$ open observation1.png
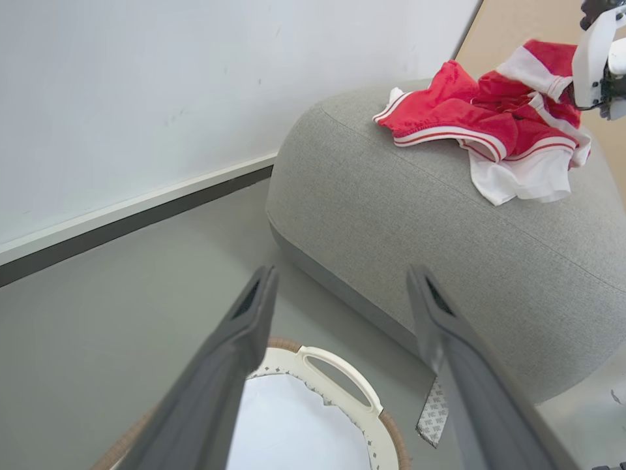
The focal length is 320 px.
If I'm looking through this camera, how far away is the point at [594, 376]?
That's 66.4 centimetres.

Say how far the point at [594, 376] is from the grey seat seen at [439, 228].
Roughly 65.2 centimetres in a straight line.

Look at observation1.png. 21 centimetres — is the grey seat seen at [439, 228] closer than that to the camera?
no

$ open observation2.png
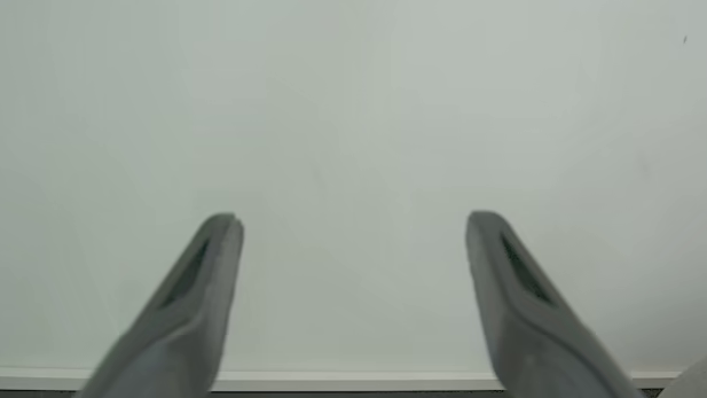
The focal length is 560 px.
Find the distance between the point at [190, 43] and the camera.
I'd say 55.0 centimetres.

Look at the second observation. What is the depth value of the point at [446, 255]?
The camera is 74.0 centimetres from the point at [446, 255].

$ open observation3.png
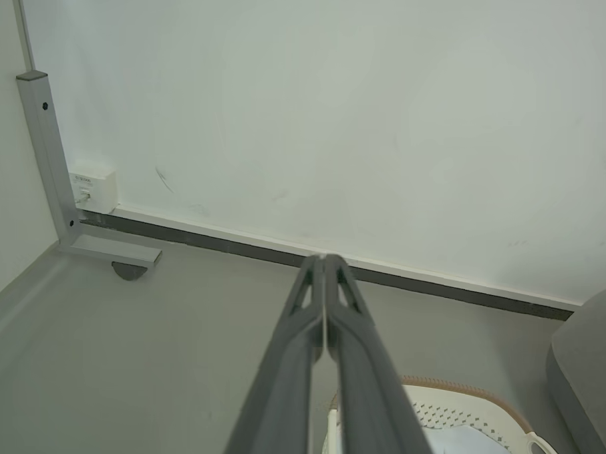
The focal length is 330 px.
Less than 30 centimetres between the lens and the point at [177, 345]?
no

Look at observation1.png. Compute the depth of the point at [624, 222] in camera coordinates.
It's about 42.0 centimetres away.

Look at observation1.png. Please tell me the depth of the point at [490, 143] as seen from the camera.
It's roughly 39.9 centimetres from the lens.

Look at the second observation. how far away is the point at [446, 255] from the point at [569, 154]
It comes to 20.2 centimetres.

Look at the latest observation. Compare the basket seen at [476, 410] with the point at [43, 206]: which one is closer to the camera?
It looks like the basket seen at [476, 410] is nearer.

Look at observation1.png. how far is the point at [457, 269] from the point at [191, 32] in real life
52.8 centimetres

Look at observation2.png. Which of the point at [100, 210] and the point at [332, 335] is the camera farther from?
Looks like the point at [332, 335].

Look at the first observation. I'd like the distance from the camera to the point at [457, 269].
40.3 centimetres.

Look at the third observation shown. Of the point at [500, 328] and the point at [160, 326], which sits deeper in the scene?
It would be the point at [500, 328].

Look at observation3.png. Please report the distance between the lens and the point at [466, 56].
Roughly 55.1 centimetres from the viewpoint.

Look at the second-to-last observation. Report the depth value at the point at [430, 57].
That's 60.9 centimetres.

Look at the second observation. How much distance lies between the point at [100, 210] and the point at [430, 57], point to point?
I get 40.2 centimetres.

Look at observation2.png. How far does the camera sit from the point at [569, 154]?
It's about 70.5 centimetres away.

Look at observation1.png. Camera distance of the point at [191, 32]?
I'd say 50.4 centimetres.

